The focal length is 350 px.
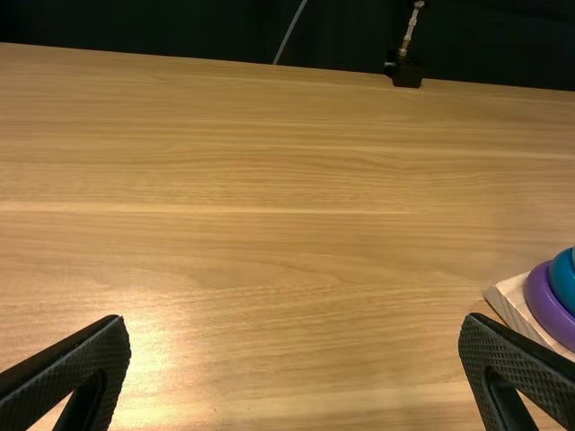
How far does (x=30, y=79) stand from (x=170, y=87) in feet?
0.552

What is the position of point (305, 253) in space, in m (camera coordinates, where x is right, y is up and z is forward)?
(0.011, -0.032, 0.282)

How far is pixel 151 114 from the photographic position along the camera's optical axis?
0.410 metres

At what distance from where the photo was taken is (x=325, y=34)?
0.642 meters

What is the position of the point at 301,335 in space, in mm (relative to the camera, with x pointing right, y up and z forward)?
(7, -79, 229)

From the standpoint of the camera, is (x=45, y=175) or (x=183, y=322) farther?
(x=45, y=175)

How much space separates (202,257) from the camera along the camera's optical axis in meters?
0.266

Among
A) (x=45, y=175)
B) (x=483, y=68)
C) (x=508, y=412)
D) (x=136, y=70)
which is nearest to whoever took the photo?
(x=508, y=412)

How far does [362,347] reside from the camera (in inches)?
8.97

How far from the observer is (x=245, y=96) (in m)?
0.475

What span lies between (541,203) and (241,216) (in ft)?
1.058

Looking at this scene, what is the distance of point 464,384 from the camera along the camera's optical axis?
0.714 feet

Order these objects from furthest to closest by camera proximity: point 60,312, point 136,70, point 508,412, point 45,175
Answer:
point 136,70 > point 45,175 > point 60,312 > point 508,412

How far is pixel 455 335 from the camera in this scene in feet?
0.797

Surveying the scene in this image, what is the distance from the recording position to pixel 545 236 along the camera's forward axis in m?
0.336

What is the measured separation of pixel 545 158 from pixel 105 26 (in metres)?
0.647

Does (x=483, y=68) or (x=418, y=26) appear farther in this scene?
(x=483, y=68)

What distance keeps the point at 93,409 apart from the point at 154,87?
1.527 ft

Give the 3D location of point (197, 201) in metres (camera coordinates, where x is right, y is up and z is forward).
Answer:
(-0.082, 0.011, 0.310)

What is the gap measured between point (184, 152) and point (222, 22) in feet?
0.966

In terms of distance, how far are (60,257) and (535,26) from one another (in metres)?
0.872

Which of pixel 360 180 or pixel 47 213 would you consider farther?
pixel 360 180

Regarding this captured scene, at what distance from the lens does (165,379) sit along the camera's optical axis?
0.199m
